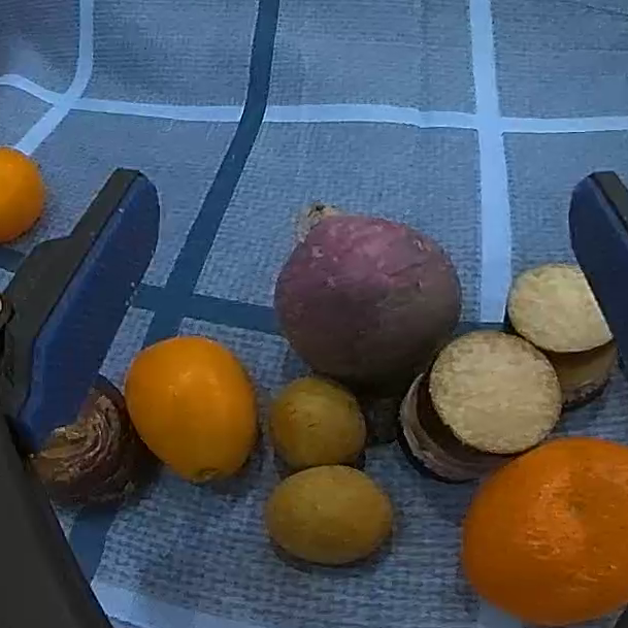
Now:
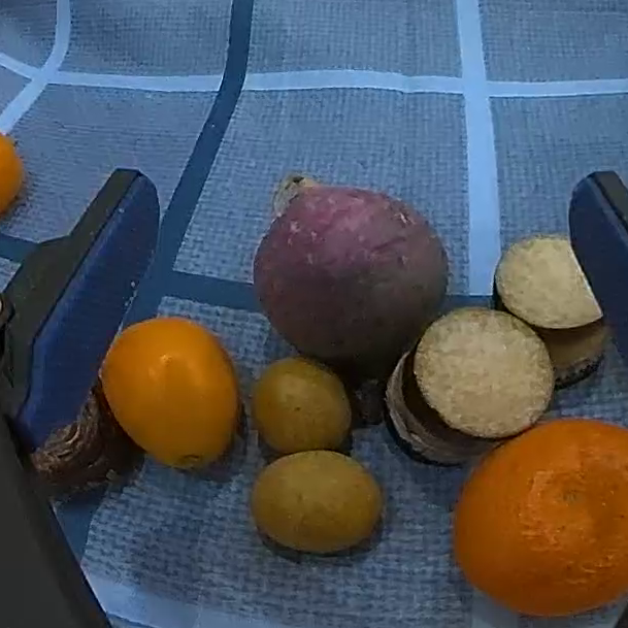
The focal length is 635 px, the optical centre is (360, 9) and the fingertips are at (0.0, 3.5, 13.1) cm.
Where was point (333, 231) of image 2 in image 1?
[353, 256]
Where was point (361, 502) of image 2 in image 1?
[372, 515]
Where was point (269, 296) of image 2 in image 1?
[289, 318]
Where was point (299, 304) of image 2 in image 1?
[318, 326]
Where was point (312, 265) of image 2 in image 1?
[332, 288]
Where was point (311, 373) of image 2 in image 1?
[327, 391]
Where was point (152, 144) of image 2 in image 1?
[172, 173]
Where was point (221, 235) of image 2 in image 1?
[240, 261]
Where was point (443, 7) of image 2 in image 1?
[459, 45]
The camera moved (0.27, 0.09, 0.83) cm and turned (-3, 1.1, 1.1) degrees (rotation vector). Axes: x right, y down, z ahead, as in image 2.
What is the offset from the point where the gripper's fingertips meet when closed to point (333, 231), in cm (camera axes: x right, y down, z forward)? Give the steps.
Match in image 1: (353, 256)
Lens distortion: large, but it has little effect on this depth
With the camera's turn undone = (353, 256) rotated by (3, -1.1, -1.1) degrees = (345, 219)
Disparity in x = 345 - 333 = 12 px
Pixels from centre = 345 - 360 = -15 px
Depth = (focal length × move right - pixels from centre × move ahead) / disparity = (635 × 0.27 - (-15) × 0.83) / 12 = (171.45 - (-12.45)) / 12 = 183.9 / 12 = 15.3 cm
Right of the camera ≈ -0.7 cm
Down from the camera ≈ 5.5 cm
Offset = (right, down, depth) - fingertips = (-0.7, 5.5, 15.3) - (0.0, 3.5, 13.1) = (-0.7, 2.0, 2.2) cm
Between the fingers? no
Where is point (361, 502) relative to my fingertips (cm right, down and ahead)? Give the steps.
Match in image 1: (372, 515)
Lens distortion: too large to triangulate
Depth by eye ≈ 10.7 cm
Right of the camera ≈ 0.0 cm
Down from the camera ≈ 10.7 cm
Offset = (right, down, depth) - fingertips = (0.0, 10.7, 10.7) - (0.0, 3.5, 13.1) = (0.0, 7.2, -2.4) cm
Between the fingers? no
